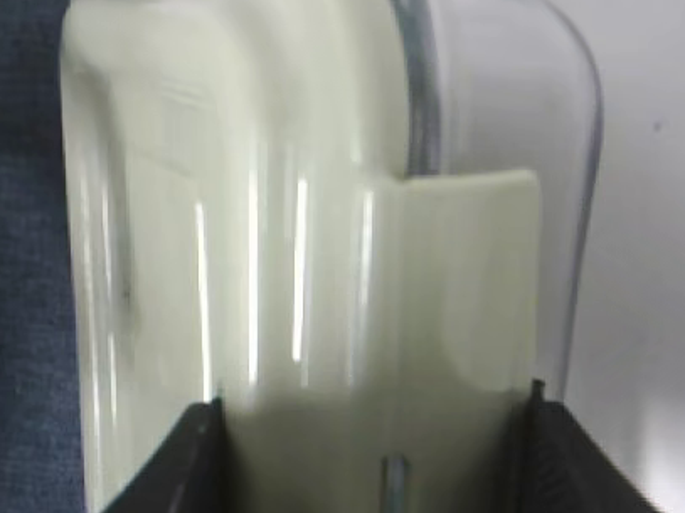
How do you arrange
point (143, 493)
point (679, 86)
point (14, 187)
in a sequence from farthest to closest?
point (14, 187)
point (679, 86)
point (143, 493)

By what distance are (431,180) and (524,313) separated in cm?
2.3

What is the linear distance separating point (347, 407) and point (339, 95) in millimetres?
37

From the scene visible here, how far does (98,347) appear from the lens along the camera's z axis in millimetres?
160

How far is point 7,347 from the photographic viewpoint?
20.3 centimetres

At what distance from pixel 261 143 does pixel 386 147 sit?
0.054 feet

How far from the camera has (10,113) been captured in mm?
189

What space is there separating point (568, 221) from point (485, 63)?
1.20 inches

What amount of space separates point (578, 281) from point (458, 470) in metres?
0.05

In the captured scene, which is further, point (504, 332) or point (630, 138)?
point (630, 138)

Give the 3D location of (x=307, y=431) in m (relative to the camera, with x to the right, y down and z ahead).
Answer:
(-0.004, 0.022, 0.101)

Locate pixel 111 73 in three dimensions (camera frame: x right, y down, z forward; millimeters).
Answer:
(-37, -29, 136)

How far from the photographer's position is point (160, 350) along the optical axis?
0.446 ft

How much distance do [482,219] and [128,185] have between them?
6.8 centimetres

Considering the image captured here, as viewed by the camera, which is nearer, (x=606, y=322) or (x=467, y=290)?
(x=467, y=290)

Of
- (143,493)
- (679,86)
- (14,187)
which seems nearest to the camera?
(143,493)

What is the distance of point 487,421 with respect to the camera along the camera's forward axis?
10.3 centimetres

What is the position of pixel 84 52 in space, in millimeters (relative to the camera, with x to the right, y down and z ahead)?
(-43, -34, 144)

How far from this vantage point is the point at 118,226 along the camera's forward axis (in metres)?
0.15

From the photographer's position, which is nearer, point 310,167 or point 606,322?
point 310,167

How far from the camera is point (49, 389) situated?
0.680 feet

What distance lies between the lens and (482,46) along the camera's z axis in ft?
0.43

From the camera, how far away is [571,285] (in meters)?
0.14
